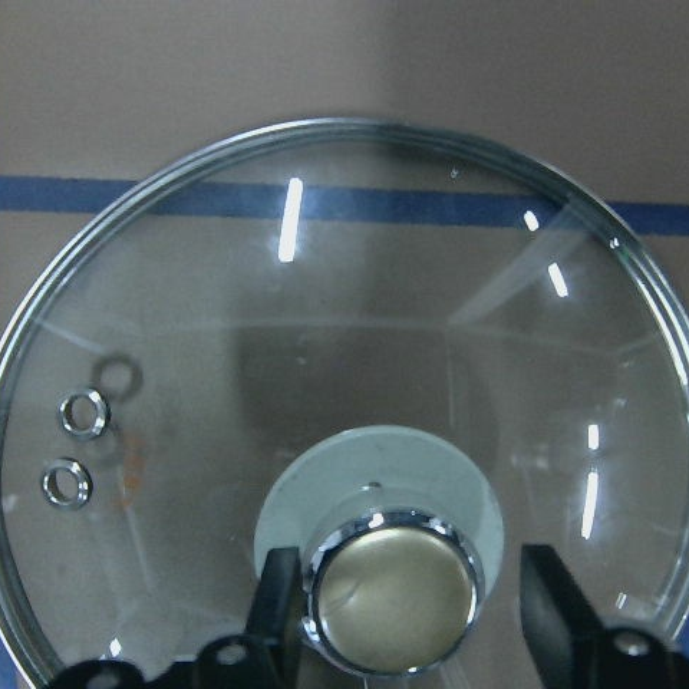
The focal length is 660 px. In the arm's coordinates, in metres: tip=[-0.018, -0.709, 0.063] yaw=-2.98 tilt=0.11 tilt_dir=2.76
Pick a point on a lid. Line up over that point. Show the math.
Lid: pixel (392, 309)
Spot straight below the gripper: (408, 585)
Error right in the image ≈ 0.006 m (measured in the arm's xy plane; from this camera angle, the point appears left of the landing spot)
Error up in the image ≈ 0.060 m
Image right, in the arm's axes = (cos(yaw), sin(yaw)) = (cos(-2.98), sin(-2.98)) = (-0.987, -0.161)
Image up, in the arm's axes = (-sin(yaw), cos(yaw)) = (0.161, -0.987)
Move = error right · image right + error up · image up = 0.006 · (-0.987, -0.161) + 0.060 · (0.161, -0.987) = (0.004, -0.060) m
Target = tip + move = (-0.018, -0.709) + (0.004, -0.060) = (-0.014, -0.769) m
Length of the move = √(0.004² + (-0.060)²) = 0.060 m
Lined up before the move (within 0.02 m)? 0.060 ≥ 0.02, so no
